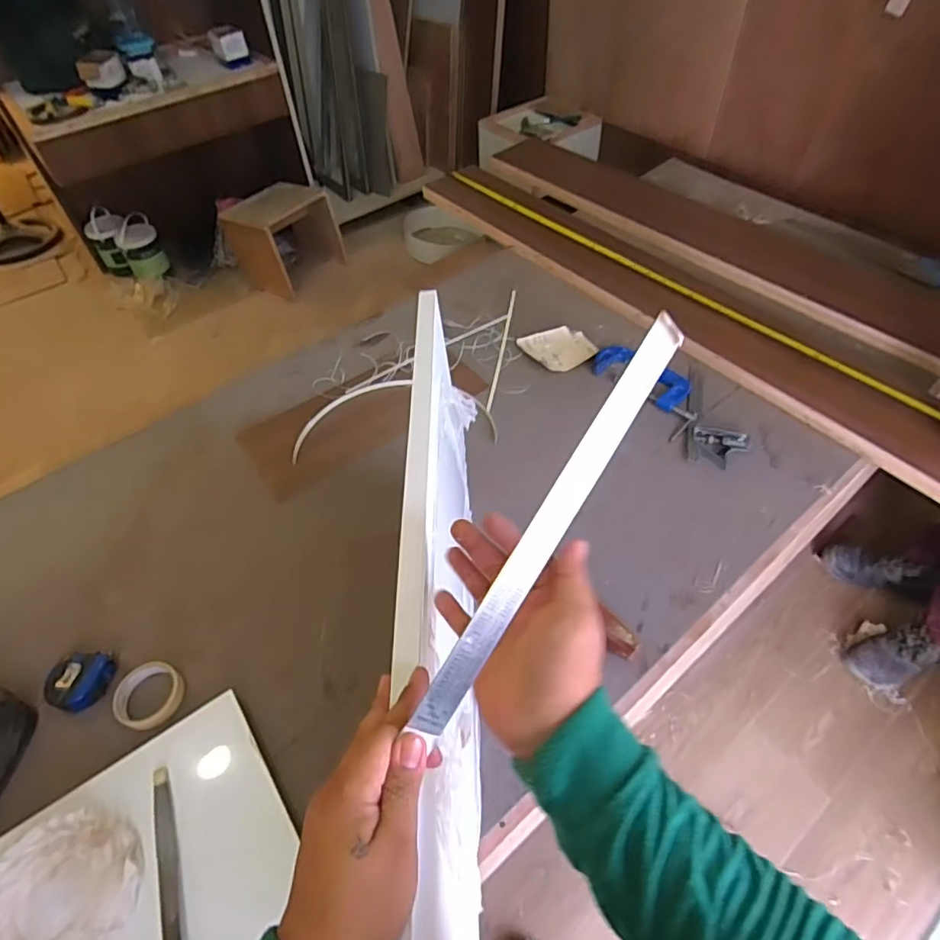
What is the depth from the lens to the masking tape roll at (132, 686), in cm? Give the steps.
Opposite edges: (112, 696), (184, 696)
Actual size across the line of sight ≈ 10.5 cm
Apparent size = 184 − 112 = 72 px
Focal length ≈ 560 px
Depth = focal length × actual size ÷ apparent size = 560 × 10.5 ÷ 72 = 81.7 cm
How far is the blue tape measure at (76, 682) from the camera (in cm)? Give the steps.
Opposite edges: (44, 682), (112, 682)
Actual size across the line of sight ≈ 10.1 cm
Apparent size = 112 − 44 = 68 px
Depth = focal length × actual size ÷ apparent size = 560 × 10.1 ÷ 68 = 83.2 cm
